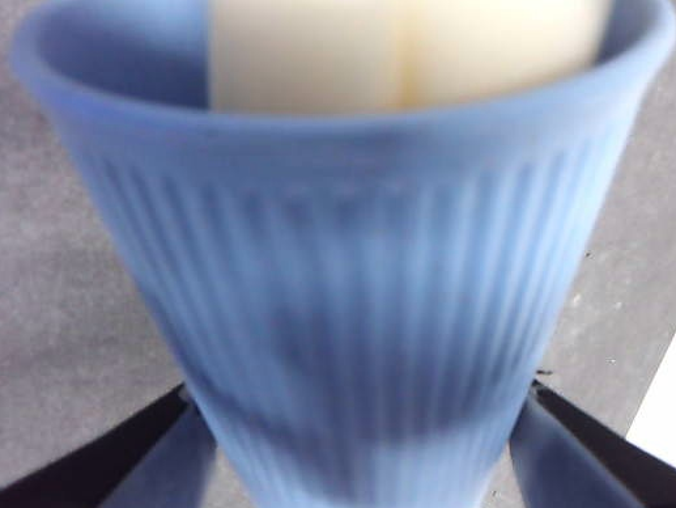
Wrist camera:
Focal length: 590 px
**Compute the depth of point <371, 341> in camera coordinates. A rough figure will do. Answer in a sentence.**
I'd estimate 7 cm.

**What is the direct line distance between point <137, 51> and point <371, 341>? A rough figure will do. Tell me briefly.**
roughly 6 cm

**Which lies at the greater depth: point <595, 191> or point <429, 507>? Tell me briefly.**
point <429, 507>

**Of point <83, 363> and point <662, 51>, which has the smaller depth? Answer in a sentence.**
Point <662, 51> is in front.

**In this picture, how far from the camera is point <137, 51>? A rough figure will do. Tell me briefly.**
Looks like 9 cm.

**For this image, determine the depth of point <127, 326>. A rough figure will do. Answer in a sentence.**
I'd estimate 21 cm.

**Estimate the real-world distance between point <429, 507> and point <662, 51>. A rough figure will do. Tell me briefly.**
About 8 cm, straight-line.

